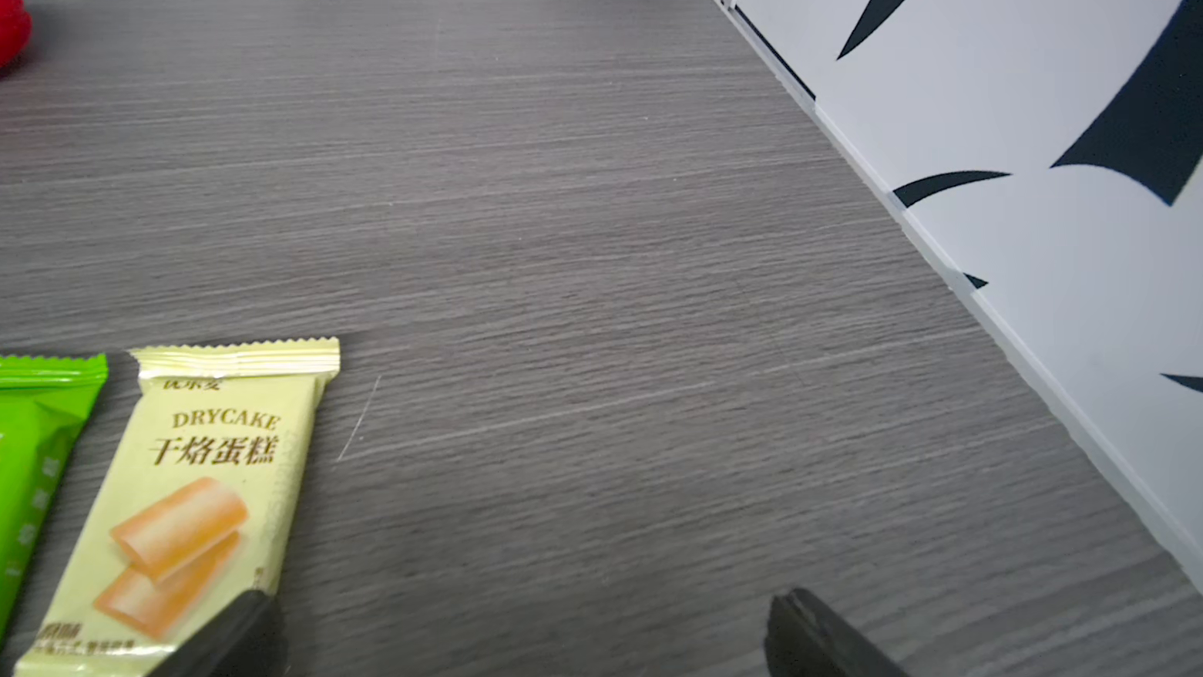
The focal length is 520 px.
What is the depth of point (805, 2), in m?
0.357
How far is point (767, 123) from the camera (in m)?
0.290
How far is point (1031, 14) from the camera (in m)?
0.233
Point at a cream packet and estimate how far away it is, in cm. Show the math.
Location: (184, 533)
Edges: (96, 498), (280, 566)
Apparent size = sqrt((280 - 96)**2 + (566 - 498)**2) = 196 px
Physical size ~ 4.9 cm
Distance from the camera = focal length * physical size / apparent size = 520 * 4.9 / 196 = 13.0 cm
